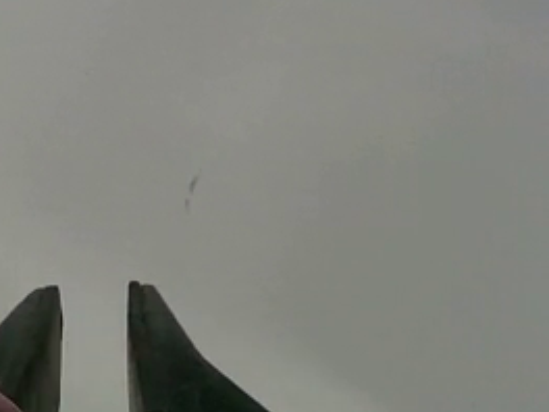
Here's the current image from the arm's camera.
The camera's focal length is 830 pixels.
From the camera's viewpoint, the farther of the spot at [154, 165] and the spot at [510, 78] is the spot at [154, 165].
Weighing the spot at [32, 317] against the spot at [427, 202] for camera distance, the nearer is the spot at [32, 317].
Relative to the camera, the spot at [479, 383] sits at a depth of 0.249 metres.
